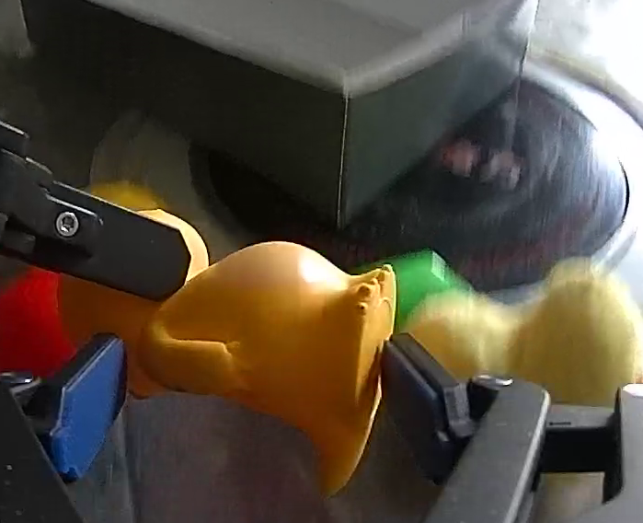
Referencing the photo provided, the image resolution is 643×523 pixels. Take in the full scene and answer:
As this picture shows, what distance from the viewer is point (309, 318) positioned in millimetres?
135

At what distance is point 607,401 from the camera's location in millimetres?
174

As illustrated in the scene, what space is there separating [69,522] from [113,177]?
11.17 inches

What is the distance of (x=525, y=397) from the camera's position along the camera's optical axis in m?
0.10

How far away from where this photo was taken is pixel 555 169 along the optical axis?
0.34 metres

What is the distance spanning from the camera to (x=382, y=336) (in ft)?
0.45

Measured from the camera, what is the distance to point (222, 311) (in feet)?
0.46

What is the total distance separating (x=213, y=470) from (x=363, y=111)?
0.15 meters

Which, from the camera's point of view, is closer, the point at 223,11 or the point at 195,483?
the point at 195,483

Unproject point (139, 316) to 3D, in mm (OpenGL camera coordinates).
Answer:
(-40, -13, -148)

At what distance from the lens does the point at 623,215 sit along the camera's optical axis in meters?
0.32

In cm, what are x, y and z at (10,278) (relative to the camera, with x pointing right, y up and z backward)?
(-13.2, -1.0, -27.2)

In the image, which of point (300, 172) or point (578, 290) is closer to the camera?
point (578, 290)

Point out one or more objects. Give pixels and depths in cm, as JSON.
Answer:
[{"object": "green packet", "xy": [422, 276], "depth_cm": 24.3}, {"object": "box", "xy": [217, 87], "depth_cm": 30.8}, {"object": "yellow plush chick", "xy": [574, 327], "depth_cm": 18.3}, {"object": "red ball", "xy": [19, 327], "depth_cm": 22.1}]

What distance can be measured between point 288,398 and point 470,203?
0.21m

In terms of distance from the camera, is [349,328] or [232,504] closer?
[349,328]

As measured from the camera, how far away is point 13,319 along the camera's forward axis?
0.22m

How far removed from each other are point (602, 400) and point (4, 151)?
15.8 centimetres
